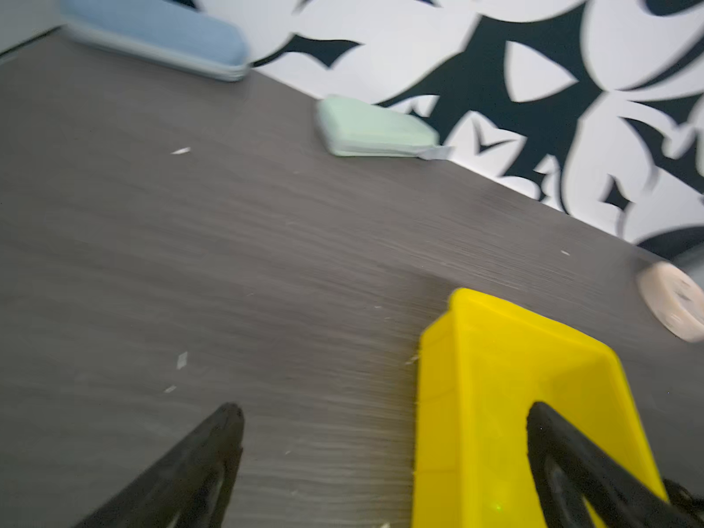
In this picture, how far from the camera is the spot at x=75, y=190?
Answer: 257 millimetres
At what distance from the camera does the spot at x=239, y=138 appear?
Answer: 355 millimetres
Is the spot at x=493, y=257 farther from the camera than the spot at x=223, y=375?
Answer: Yes
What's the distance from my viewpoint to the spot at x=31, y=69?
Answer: 309 millimetres
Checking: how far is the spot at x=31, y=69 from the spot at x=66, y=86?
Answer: 32 millimetres
